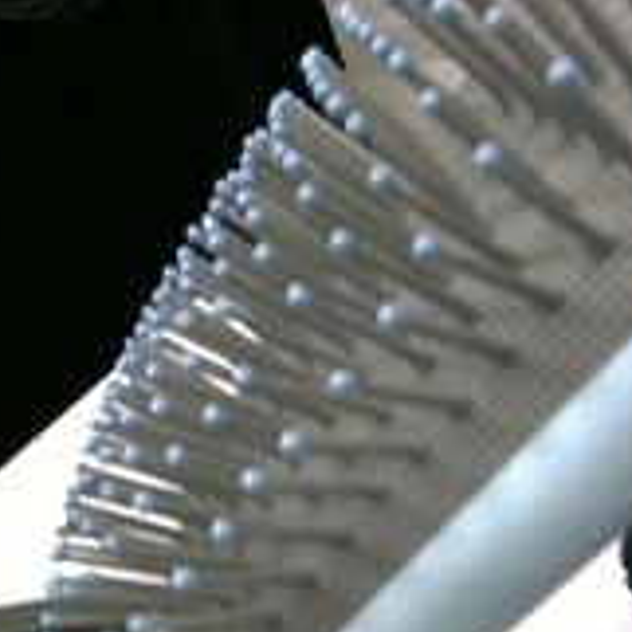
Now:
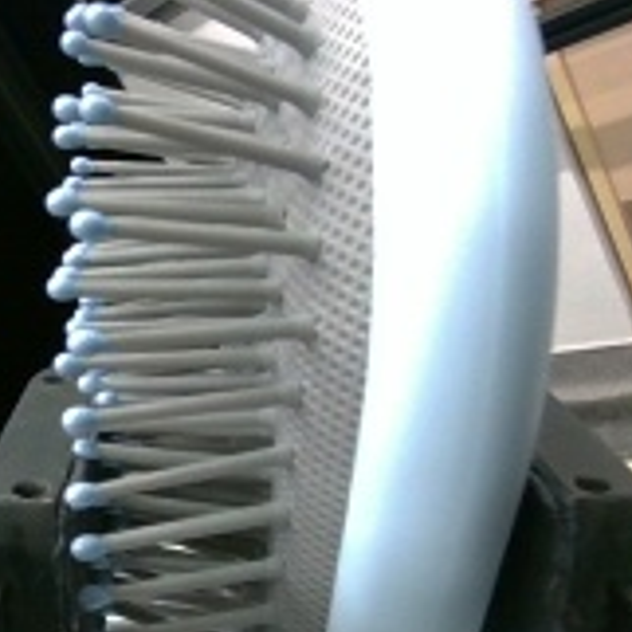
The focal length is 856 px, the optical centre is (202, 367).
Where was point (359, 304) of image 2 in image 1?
moved
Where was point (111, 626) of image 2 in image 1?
moved
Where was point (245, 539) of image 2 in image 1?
moved
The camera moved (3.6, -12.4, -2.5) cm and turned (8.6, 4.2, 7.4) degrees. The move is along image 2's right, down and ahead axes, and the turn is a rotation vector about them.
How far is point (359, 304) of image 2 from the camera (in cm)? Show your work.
In image 1: it moved, so can't triangulate
Depth by eye ≈ 7.4 cm
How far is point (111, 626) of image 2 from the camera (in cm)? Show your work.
In image 1: it moved, so can't triangulate
Depth by eye ≈ 8.8 cm
